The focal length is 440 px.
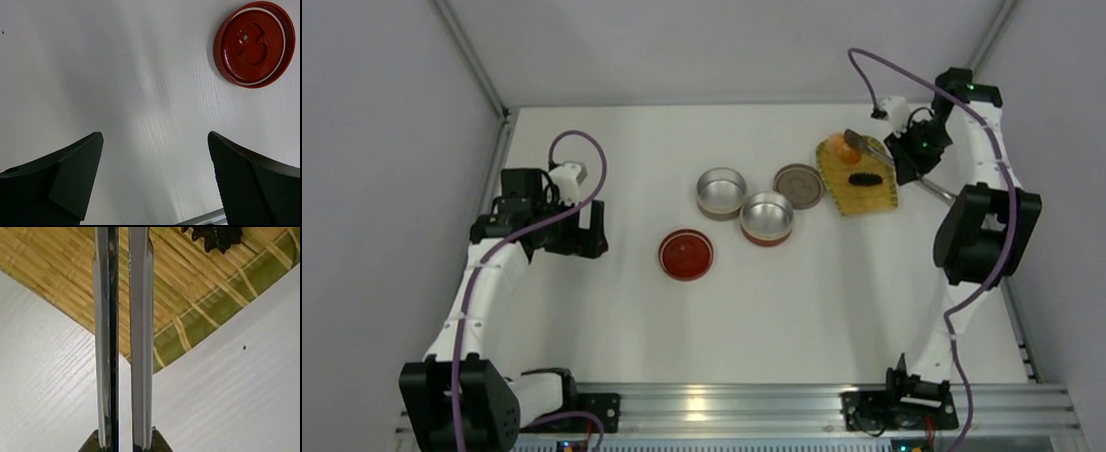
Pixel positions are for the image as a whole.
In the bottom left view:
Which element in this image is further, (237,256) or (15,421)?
(15,421)

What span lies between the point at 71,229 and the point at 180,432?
141 millimetres

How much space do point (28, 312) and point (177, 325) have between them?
0.289 feet

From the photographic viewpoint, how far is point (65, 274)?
218 millimetres

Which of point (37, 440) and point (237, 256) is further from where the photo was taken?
point (37, 440)

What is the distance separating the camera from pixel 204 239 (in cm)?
21.6

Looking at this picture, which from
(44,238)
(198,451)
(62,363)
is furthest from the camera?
(198,451)

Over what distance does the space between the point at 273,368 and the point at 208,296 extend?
0.07 meters

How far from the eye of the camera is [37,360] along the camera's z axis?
0.855ft

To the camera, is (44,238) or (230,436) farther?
(230,436)

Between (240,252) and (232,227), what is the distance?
15 mm

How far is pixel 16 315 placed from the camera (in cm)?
25.0

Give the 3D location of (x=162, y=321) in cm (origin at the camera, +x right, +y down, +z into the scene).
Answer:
(0.6, -0.9, 22.2)

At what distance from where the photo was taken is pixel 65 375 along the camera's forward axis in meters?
0.26

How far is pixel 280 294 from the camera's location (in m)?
0.25

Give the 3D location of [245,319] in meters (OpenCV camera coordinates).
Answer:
(0.054, -0.011, 0.251)

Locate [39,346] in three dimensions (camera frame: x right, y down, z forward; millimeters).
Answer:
(-65, 4, 257)

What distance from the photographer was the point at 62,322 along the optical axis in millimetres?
252

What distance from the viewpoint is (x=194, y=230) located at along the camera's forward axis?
0.21 meters

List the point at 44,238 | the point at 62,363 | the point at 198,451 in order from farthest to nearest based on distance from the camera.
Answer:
the point at 198,451 > the point at 62,363 > the point at 44,238

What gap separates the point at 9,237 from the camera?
0.21 m

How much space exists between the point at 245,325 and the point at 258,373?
32 millimetres

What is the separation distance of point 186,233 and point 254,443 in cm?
14.4
